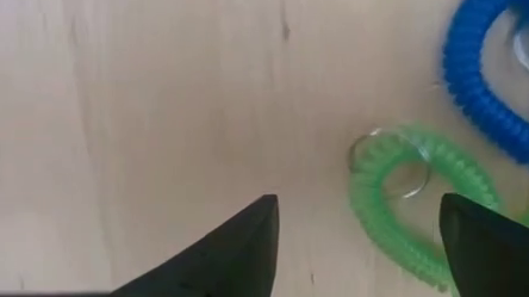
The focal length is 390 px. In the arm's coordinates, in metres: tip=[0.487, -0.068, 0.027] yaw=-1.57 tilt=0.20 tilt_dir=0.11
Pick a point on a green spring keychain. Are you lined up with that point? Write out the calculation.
Green spring keychain: at (421, 210)
Where the gripper would land: (350, 200)
Error right in the picture ≈ 0.023 m
Error up in the picture ≈ -0.004 m
Picture right, in the arm's axes = (cos(yaw), sin(yaw)) = (cos(-1.57), sin(-1.57)) = (0.001, -1.000)
Picture up, in the arm's axes = (-sin(yaw), cos(yaw)) = (1.000, 0.001)
Move = error right · picture right + error up · picture up = 0.023 · (0.001, -1.000) + (-0.004) · (1.000, 0.001) = (-0.004, -0.023) m
Goal = tip + move = (0.487, -0.068) + (-0.004, -0.023) = (0.483, -0.091) m
Length of the move = √((-0.004)² + (-0.023)²) = 0.023 m
Lined up (within 0.02 m)? 0.023 ≥ 0.02, so no
